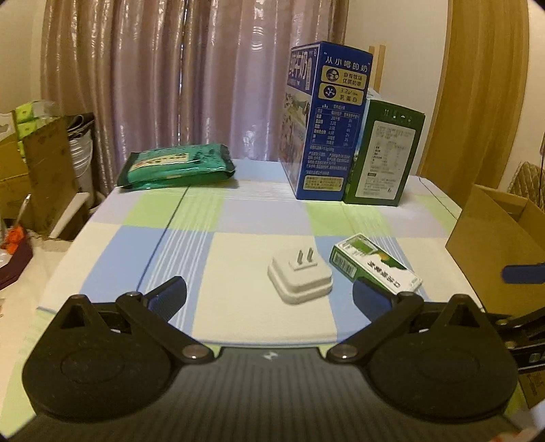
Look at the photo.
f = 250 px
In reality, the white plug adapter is 6.6 centimetres wide.
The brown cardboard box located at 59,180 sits 81.0 centimetres from the camera.
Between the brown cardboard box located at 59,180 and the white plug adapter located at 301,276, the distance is 111.4 centimetres.
